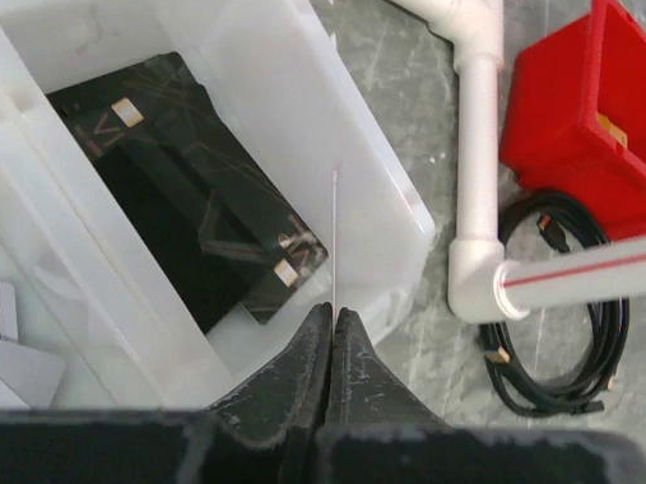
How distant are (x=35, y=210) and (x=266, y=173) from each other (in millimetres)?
138

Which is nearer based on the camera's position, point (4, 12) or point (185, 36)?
point (4, 12)

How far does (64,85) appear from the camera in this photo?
9.31 inches

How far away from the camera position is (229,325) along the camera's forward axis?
0.255m

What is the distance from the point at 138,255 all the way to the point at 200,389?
0.045 metres

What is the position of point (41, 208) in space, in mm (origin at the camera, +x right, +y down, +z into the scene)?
(-79, -9, 160)

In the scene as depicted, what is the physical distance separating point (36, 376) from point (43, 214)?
8.0 centimetres

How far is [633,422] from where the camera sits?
0.415 meters

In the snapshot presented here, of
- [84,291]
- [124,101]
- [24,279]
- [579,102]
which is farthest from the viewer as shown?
[579,102]

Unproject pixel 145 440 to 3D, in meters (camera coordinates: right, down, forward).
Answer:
(-0.011, 0.012, 0.034)

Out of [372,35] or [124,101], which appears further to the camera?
[372,35]

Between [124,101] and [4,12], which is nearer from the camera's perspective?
[4,12]

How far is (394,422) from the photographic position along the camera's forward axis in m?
0.075

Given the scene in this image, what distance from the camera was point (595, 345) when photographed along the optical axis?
400 mm

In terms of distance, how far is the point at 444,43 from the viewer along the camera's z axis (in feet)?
1.253

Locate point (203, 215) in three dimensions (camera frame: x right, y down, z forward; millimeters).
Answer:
(-53, -12, 253)

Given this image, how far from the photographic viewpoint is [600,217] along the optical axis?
16.00 inches

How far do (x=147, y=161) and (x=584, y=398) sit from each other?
315 mm

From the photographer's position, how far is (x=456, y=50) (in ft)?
1.215

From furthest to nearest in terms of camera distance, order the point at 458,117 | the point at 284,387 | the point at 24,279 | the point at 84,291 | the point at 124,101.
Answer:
the point at 458,117
the point at 124,101
the point at 24,279
the point at 84,291
the point at 284,387

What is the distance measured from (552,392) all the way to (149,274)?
0.949ft

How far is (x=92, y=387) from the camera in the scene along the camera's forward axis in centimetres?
22.3
